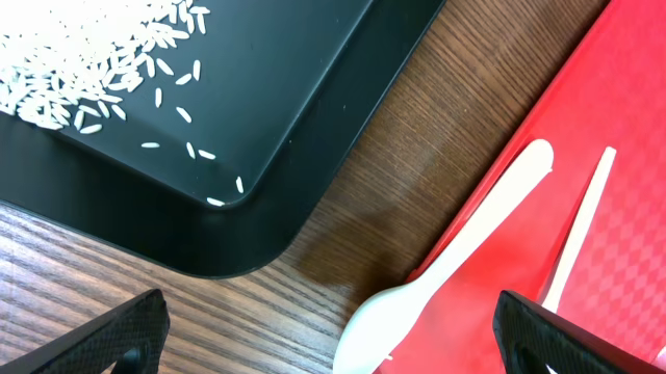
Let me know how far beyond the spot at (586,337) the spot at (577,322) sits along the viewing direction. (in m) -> 0.171 metres
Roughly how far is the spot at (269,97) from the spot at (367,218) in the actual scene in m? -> 0.073 metres
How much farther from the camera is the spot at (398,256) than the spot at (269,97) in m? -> 0.040 metres
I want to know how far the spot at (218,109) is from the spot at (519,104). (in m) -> 0.149 metres
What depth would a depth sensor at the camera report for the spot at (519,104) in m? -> 0.174 metres
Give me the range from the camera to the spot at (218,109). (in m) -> 0.131 metres
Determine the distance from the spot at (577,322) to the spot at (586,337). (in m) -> 0.220 metres
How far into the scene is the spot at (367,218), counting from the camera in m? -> 0.165 metres
